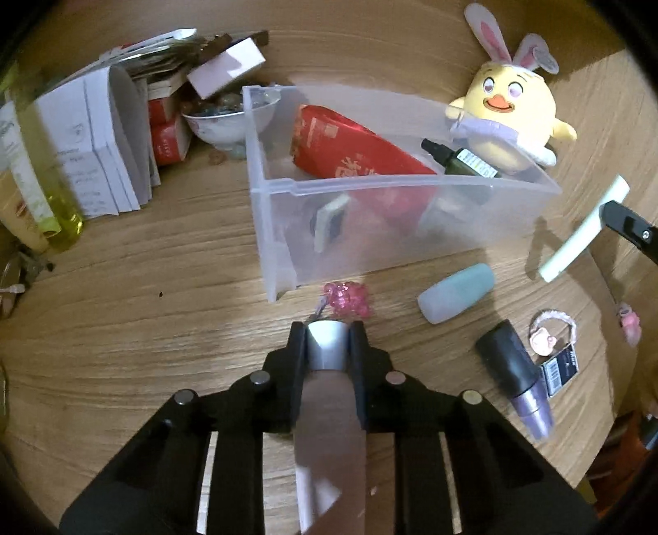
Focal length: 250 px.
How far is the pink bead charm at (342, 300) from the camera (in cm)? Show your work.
Real size: about 2.6 cm
Edge pixels: (326, 300), (369, 300)
Size in the image = 369 - 326 = 43 px
Depth = focal length * real size / size in the image = 250 * 2.6 / 43 = 15.1 cm
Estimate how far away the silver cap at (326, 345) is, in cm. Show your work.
Real size: about 2.3 cm
Edge pixels: (326, 370), (328, 319)
Size in the image = sqrt((328 - 326)^2 + (370 - 319)^2) = 51 px
Depth = focal length * real size / size in the image = 250 * 2.3 / 51 = 11.3 cm
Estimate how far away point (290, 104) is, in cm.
19.2
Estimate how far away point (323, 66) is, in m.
0.254
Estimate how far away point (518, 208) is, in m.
0.153
